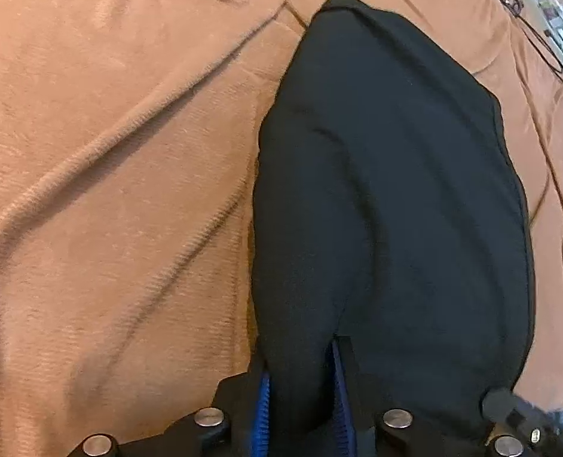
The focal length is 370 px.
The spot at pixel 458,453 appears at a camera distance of 6.1 cm.
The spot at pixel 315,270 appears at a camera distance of 12.3 cm.
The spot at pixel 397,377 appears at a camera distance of 14.3 cm.
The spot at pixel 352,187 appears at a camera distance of 14.7 cm.
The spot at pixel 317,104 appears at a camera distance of 14.9 cm.
